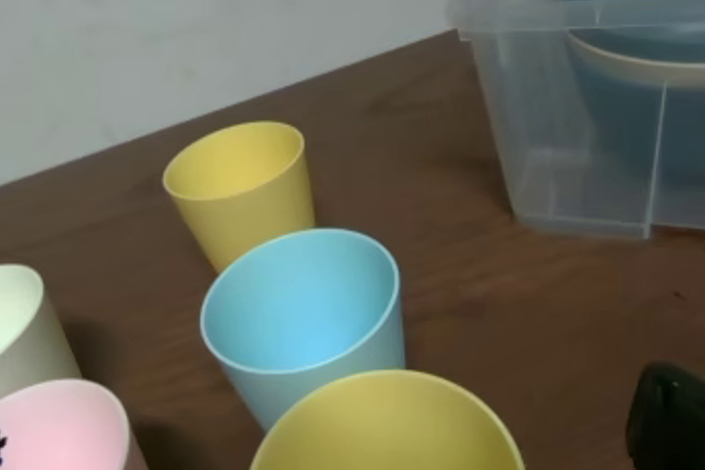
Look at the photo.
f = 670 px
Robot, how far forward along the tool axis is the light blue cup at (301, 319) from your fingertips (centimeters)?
17.6
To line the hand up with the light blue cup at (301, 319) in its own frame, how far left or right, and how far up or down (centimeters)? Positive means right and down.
0.2, 12.8
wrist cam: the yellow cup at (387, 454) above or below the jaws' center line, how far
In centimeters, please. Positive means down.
11.3
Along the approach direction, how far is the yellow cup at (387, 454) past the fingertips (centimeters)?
8.7
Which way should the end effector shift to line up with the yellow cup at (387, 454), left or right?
right
